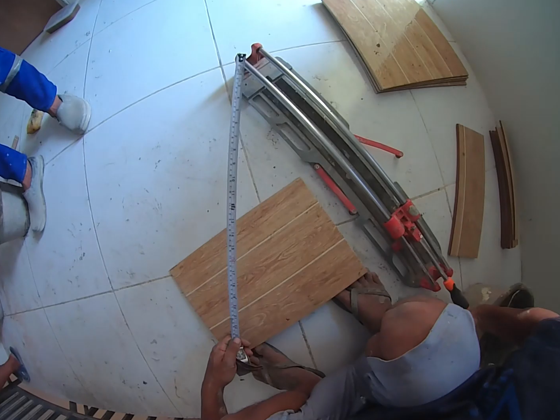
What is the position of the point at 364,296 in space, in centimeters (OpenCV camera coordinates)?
(19.7, 20.3, 52.4)

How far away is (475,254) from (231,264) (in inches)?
28.34

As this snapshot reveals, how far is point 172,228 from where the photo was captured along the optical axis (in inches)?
22.70

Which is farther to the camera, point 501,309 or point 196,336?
point 196,336

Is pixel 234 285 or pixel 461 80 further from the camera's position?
pixel 461 80

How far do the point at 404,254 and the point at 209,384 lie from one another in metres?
0.546

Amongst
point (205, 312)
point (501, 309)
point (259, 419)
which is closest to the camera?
point (259, 419)

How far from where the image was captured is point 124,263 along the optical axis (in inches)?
22.93

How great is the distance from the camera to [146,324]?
1.899 feet

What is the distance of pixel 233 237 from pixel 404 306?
32.5cm

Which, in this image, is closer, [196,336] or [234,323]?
[234,323]

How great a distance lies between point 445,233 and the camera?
0.579m

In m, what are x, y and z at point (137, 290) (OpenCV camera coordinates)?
(-0.411, 0.225, 0.583)

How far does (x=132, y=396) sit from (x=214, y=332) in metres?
0.545

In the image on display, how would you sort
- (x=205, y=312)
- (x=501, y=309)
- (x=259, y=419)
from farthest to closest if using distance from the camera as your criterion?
1. (x=205, y=312)
2. (x=501, y=309)
3. (x=259, y=419)

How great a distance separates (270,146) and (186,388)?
0.772 metres

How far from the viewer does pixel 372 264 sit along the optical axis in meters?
0.583

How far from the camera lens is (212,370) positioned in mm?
411

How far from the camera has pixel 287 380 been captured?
1.638 ft

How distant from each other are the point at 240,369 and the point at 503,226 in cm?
91.5

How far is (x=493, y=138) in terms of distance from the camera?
0.576 metres

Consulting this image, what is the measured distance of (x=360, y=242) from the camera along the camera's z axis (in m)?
0.578

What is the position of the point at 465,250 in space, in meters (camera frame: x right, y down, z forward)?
(0.556, 0.117, 0.567)
